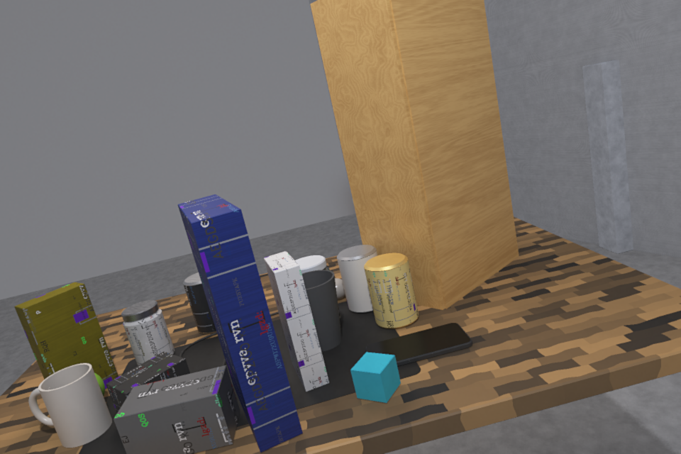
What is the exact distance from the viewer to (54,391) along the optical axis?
0.660 m

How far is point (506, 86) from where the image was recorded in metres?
3.333

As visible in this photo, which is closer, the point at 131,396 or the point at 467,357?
the point at 131,396

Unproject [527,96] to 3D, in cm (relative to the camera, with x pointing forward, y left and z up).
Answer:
(320.1, -122.0, 85.4)

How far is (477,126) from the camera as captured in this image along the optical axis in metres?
0.881

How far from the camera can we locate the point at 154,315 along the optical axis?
86.5 cm

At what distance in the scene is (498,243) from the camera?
3.098 feet

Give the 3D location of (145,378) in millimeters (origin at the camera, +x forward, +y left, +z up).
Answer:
(694, 276, -214)

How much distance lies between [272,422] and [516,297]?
463mm

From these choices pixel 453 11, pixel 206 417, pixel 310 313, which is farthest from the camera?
pixel 453 11

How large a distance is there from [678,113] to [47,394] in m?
2.836

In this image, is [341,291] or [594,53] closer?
[341,291]

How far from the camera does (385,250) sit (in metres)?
0.897

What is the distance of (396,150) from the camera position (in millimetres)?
801

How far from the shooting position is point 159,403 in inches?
23.69

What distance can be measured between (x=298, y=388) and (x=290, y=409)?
0.370 ft

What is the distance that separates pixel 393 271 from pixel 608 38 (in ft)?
8.283
